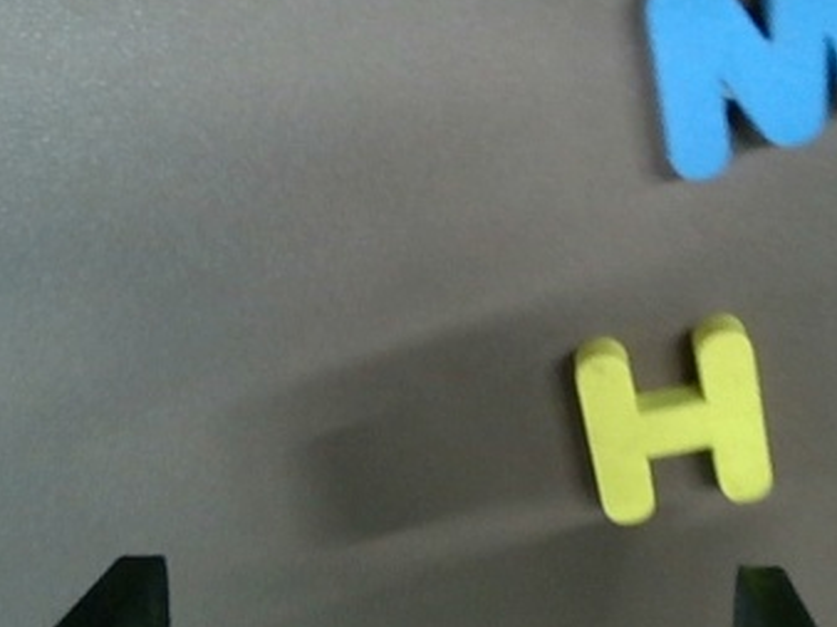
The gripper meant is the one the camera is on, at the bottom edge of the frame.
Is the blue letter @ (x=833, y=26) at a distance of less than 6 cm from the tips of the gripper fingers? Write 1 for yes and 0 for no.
0
